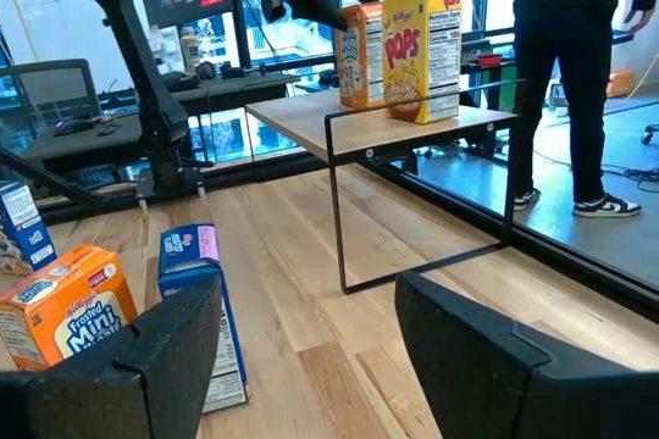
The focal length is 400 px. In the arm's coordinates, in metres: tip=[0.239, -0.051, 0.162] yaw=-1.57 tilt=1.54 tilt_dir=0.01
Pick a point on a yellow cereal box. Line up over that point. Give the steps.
Yellow cereal box: pixel (421, 22)
Going straight down, the gripper lands: below the image
Offset right in the image: about 0.131 m
Offset up in the image: about 0.314 m
Image right, in the arm's axes = (cos(yaw), sin(yaw)) = (cos(-1.57), sin(-1.57)) = (0.001, -1.000)
Image up, in the arm's axes = (-sin(yaw), cos(yaw)) = (1.000, 0.001)
Move = offset right * image right + offset up * image up = 0.131 * (0.001, -1.000) + 0.314 * (1.000, 0.001) = (0.314, -0.131) m
New position = tip + move = (0.239, -0.051) + (0.314, -0.131) = (0.553, -0.182) m
Length of the move = sqrt(0.314^2 + (-0.131)^2) = 0.340 m
Lined up already (within 0.02 m)? 0.340 >= 0.02, so no
